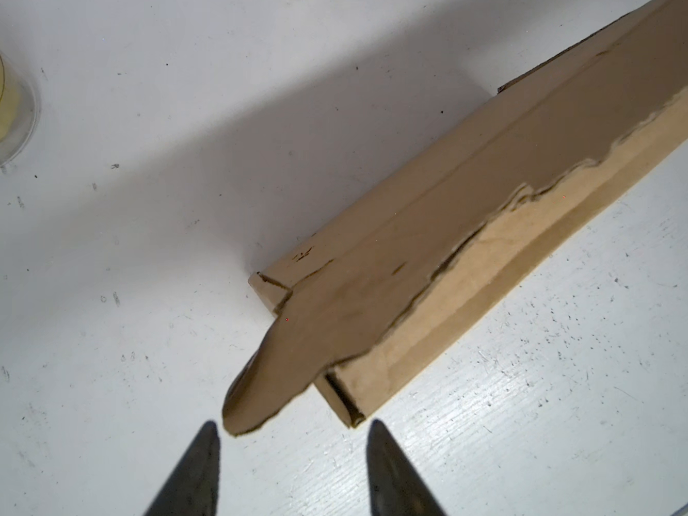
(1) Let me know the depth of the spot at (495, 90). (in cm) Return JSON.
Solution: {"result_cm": 35.6}
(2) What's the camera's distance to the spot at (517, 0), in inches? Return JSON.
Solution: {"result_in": 14.8}
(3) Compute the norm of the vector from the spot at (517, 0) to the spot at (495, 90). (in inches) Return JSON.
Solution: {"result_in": 4.0}
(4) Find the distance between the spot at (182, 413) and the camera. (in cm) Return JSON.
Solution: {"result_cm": 26.6}
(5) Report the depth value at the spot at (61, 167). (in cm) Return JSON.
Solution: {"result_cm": 26.9}
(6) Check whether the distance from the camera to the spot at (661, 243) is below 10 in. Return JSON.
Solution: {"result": false}
